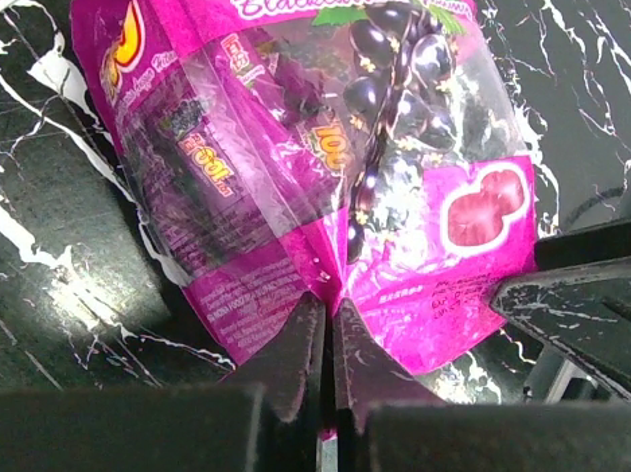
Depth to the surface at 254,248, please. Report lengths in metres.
It's about 0.136 metres away.

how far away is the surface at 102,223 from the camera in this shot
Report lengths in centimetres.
The surface at 102,223 sits about 18.5 centimetres away.

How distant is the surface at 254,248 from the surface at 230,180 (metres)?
roughly 0.018 metres

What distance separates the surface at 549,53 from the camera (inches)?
About 12.8 inches from the camera.

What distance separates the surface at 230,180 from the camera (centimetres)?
About 13.2 centimetres.

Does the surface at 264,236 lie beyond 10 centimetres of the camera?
Yes

